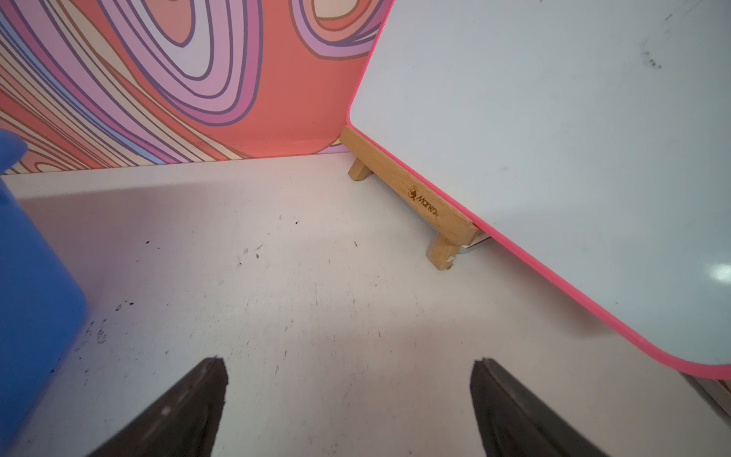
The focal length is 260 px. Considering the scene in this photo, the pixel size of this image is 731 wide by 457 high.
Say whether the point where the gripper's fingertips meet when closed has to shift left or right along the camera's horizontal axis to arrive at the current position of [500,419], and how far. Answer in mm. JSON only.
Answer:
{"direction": "right", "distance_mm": 47}

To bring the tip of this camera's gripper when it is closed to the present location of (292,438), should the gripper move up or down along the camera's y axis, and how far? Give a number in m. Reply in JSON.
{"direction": "down", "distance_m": 0.065}

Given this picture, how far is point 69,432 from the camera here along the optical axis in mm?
152

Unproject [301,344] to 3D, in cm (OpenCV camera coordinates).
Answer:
(-3.8, 8.0, 18.9)

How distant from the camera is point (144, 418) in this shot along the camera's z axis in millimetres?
71

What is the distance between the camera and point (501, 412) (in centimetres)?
7.9

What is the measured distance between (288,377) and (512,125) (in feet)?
0.758

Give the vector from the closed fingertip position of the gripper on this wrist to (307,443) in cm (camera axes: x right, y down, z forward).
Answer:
(-2.7, 6.6, 5.3)

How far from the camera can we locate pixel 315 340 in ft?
0.627

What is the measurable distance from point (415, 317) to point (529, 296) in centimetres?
10.0

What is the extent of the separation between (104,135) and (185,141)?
11.2cm

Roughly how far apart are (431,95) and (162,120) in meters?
0.383

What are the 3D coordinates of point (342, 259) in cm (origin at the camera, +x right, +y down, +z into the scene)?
(-1.1, 2.8, 24.4)

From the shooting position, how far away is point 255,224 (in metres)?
0.281

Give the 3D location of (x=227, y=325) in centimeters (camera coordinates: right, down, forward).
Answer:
(-9.8, 7.0, 19.9)

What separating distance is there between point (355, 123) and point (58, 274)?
0.295 meters

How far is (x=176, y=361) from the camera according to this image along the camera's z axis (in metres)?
0.181

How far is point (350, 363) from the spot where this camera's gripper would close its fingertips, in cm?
9.2

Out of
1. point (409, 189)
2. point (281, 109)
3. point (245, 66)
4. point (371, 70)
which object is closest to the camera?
point (409, 189)

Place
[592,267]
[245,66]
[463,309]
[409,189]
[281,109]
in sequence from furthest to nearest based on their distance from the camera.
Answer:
[281,109] → [245,66] → [409,189] → [463,309] → [592,267]

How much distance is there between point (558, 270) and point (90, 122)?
57.9cm

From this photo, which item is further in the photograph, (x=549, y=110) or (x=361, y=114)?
(x=361, y=114)

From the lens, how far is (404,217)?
28.7cm

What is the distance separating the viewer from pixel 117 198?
0.316 metres

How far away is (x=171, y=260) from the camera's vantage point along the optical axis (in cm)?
24.5

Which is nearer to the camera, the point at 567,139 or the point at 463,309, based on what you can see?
the point at 567,139
